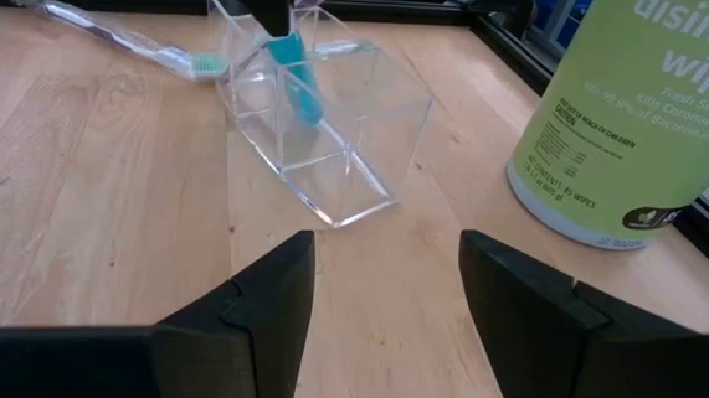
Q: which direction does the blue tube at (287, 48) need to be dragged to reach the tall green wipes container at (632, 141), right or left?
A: right
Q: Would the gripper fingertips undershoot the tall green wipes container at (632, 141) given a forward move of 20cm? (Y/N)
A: N
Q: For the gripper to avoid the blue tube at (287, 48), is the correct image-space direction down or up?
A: down
